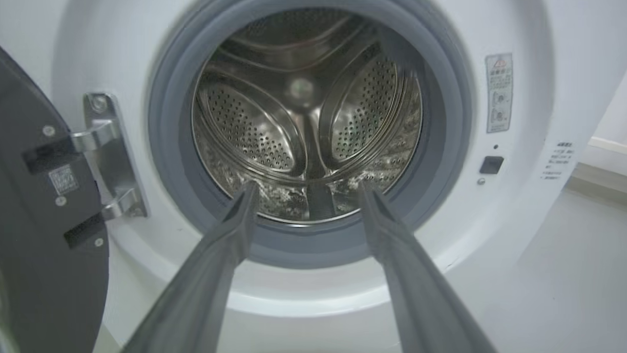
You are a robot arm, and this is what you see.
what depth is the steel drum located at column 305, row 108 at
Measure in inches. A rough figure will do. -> Looking through the camera, the steel drum located at column 305, row 108 is about 25 in away.
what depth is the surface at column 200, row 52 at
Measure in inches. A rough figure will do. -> Looking through the camera, the surface at column 200, row 52 is about 9 in away.
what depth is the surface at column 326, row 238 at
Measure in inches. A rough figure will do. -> Looking through the camera, the surface at column 326, row 238 is about 15 in away.
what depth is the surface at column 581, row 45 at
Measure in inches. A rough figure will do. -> Looking through the camera, the surface at column 581, row 45 is about 8 in away.
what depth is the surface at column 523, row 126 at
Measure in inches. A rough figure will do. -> Looking through the camera, the surface at column 523, row 126 is about 11 in away.
